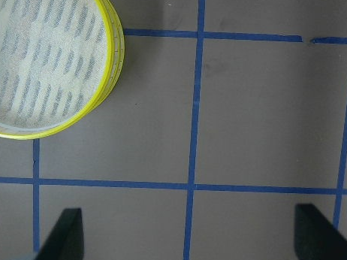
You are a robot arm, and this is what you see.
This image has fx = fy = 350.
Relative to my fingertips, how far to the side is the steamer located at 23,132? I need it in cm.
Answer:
left 18.0 centimetres
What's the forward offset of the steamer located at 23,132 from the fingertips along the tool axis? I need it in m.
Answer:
0.265 metres
